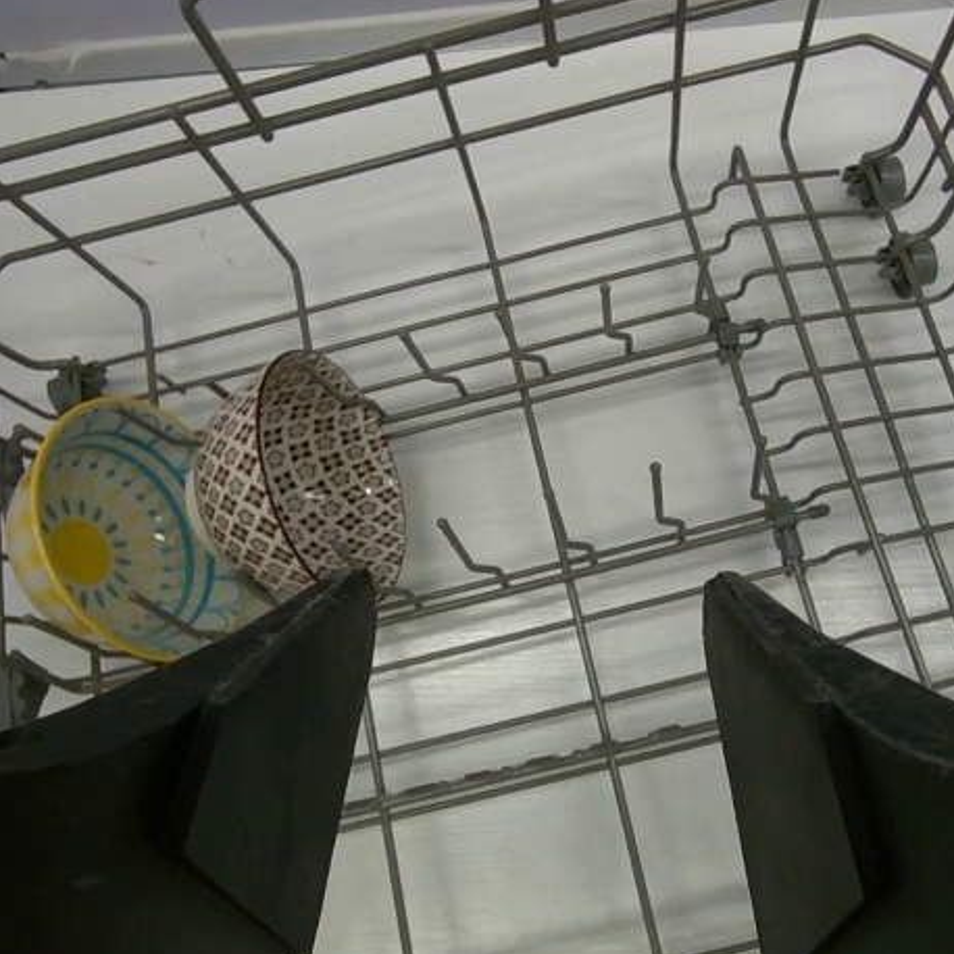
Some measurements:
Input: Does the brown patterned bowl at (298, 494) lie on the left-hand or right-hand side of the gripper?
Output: left
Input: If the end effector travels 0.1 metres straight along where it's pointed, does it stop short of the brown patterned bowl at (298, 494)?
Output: yes
